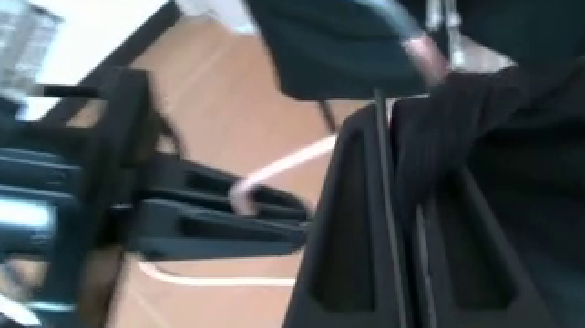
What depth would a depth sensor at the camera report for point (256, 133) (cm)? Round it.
173cm
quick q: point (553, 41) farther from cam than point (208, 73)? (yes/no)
No
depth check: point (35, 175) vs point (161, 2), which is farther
Point (161, 2)
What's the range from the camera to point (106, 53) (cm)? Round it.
188cm
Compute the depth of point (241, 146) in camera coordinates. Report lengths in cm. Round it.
172cm
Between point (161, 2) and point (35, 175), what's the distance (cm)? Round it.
180cm
